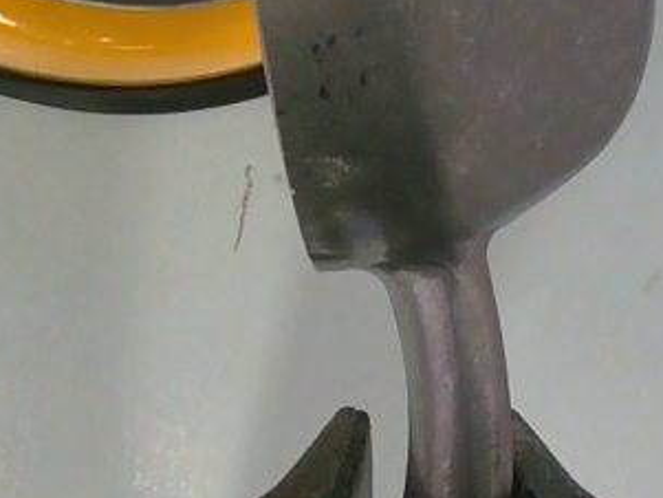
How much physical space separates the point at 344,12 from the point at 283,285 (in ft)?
0.619

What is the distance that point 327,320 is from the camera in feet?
0.941

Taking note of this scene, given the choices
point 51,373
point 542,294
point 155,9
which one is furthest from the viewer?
point 542,294

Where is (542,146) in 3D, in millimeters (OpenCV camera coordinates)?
(23, -11, 101)

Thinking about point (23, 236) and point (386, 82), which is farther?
point (23, 236)

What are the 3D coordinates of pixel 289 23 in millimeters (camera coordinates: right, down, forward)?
(-4, -21, 92)

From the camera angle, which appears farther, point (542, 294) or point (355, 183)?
point (542, 294)

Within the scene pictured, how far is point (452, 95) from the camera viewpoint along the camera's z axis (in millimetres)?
95

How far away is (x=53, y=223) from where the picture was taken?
25.1 cm

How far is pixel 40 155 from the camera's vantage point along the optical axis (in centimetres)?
24.1

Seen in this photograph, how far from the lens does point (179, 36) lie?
0.639 ft

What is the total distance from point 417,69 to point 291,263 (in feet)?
0.600

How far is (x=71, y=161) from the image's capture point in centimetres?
24.4

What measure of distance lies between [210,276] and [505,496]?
0.573 ft

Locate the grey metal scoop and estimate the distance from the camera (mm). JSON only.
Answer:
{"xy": [439, 23], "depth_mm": 92}

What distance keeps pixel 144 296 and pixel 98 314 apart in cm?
1.3

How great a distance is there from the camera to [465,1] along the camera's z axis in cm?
9.2

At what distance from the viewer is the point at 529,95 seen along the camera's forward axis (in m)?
0.098
